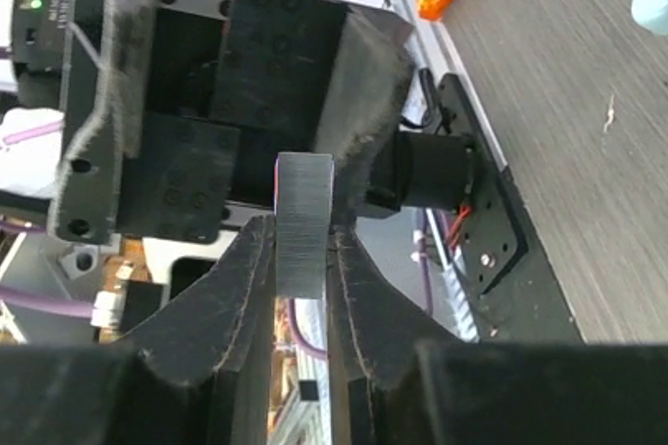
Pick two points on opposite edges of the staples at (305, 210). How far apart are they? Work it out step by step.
Physical span ~ 3.4 cm
Endpoints: (305, 153), (305, 298)
Span in the image = 298 - 153 = 145 px
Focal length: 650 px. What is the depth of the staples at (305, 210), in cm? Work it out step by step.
Depth = focal length * physical span / span in the image = 650 * 3.4 / 145 = 15.2 cm
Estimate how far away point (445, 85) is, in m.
0.594
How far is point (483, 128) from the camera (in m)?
0.537
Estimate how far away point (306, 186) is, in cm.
14.7
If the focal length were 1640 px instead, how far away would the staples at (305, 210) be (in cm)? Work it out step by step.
Depth = focal length * physical span / span in the image = 1640 * 3.4 / 145 = 38.5 cm
